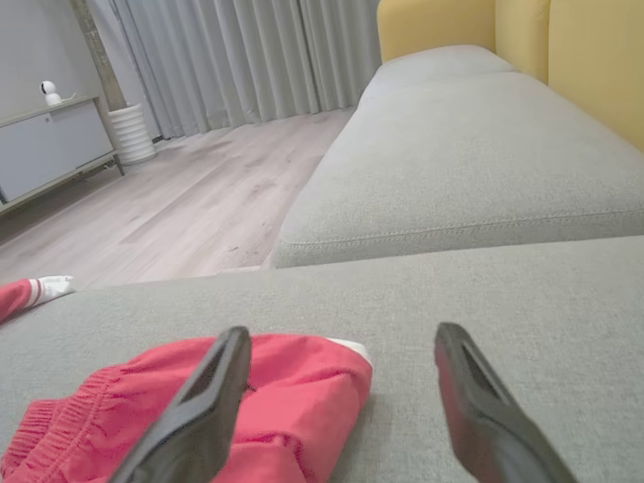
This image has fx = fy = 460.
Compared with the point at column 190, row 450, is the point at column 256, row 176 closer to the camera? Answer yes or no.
No.
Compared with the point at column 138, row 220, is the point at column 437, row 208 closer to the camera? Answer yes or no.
Yes.
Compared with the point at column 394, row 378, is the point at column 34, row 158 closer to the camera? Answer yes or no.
No.
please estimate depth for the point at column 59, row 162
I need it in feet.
Around 8.4 ft.
